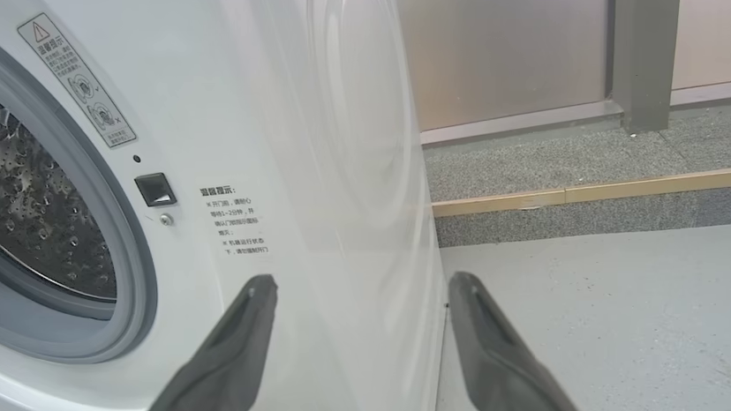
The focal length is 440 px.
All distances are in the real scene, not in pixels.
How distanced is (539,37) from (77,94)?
3.611ft

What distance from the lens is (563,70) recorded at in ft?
3.729

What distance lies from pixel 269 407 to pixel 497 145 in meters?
0.972

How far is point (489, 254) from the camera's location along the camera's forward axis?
0.953 meters

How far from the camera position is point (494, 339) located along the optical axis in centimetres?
8.9

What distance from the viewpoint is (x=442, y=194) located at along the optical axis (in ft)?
3.310

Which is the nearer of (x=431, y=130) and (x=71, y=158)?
(x=71, y=158)

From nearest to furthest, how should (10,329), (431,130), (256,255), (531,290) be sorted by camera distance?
(256,255), (10,329), (531,290), (431,130)

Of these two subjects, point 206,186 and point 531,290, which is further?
point 531,290

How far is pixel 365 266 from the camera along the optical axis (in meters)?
0.374

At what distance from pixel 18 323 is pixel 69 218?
122 millimetres

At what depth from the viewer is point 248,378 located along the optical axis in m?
0.085

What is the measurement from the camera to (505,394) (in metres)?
0.080

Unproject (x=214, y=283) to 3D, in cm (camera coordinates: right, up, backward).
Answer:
(-10.5, -5.5, -30.0)

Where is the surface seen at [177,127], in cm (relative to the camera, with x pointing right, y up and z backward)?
(-10.6, 4.4, -24.4)

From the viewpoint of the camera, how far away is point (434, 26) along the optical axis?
113.9 cm

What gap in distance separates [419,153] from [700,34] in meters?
0.858

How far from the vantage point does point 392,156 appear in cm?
49.2

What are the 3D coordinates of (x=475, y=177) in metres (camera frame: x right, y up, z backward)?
(0.260, 0.065, -1.041)

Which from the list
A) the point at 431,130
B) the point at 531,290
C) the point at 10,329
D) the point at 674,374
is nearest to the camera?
the point at 10,329

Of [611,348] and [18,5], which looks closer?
[18,5]

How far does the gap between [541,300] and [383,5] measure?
586mm

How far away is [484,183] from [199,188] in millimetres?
836
